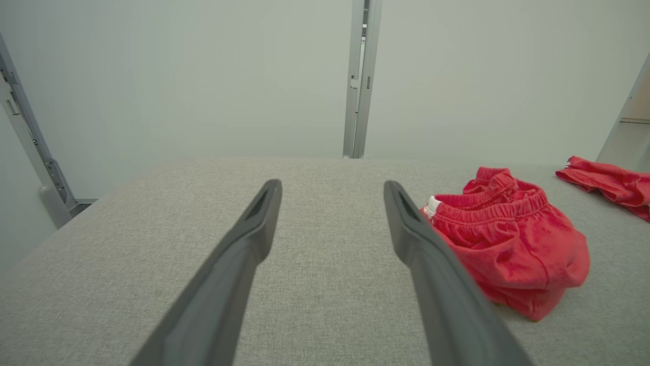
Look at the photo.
The spot at pixel x=383, y=275 — depth? In cm, please. Format: JSON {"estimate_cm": 25.5}
The spot at pixel x=523, y=214 is how far from the camera? In cm, please. Format: JSON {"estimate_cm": 22.7}
How far does the camera sit from the spot at pixel x=126, y=182? In cm, please. Format: JSON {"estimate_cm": 43.8}
Kindly provide the distance between the spot at pixel x=567, y=270 and the spot at pixel x=315, y=178. In cm, please. Format: JSON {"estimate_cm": 32.8}
How far is the spot at pixel x=567, y=270 from where the picture was taken? In cm, please. Format: JSON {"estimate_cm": 19.2}
